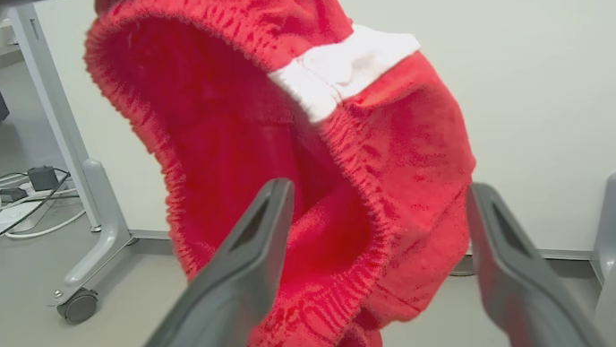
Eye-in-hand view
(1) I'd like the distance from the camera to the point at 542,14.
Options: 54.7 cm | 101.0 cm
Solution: 54.7 cm
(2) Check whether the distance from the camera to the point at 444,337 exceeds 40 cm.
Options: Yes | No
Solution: Yes
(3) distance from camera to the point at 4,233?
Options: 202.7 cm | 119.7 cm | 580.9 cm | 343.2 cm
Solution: 119.7 cm
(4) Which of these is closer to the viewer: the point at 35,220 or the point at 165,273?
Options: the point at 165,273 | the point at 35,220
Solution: the point at 165,273
